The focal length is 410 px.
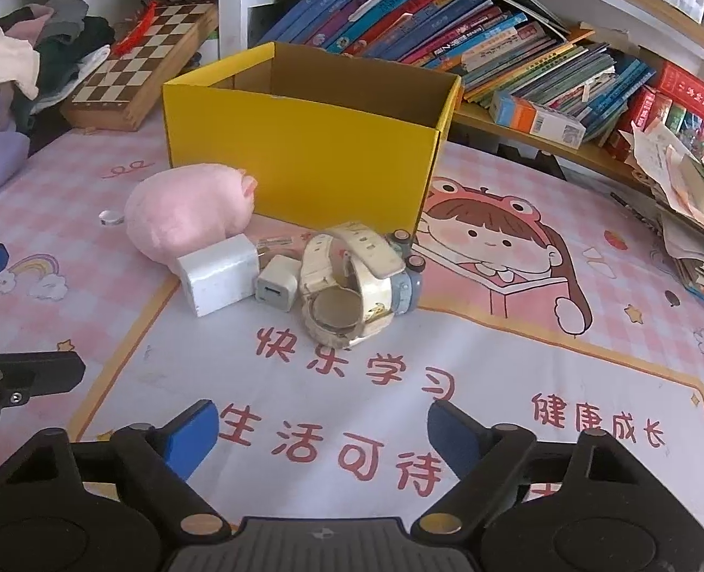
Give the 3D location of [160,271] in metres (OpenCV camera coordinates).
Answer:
(-0.153, -0.013, 0.301)

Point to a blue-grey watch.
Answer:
[407, 284]

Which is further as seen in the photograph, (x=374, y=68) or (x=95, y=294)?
(x=374, y=68)

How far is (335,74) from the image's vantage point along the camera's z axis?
0.455 meters

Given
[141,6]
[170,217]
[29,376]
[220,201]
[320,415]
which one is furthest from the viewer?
[141,6]

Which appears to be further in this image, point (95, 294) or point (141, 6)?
point (141, 6)

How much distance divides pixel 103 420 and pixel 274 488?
114 millimetres

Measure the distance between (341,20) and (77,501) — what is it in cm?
67.8

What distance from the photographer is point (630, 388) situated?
27.8cm

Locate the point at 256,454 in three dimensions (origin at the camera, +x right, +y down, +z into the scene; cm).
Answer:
(-5.3, 9.4, 21.0)

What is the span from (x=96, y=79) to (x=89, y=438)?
0.550m

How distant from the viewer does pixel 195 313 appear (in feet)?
0.886

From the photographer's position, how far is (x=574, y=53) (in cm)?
48.5

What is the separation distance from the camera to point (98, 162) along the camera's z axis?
419 millimetres

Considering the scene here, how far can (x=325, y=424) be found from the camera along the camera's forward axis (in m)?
0.230

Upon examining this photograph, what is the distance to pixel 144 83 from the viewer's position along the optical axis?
18.14 inches

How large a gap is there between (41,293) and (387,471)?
30.1 cm

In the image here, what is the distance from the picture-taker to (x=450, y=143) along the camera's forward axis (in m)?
0.550
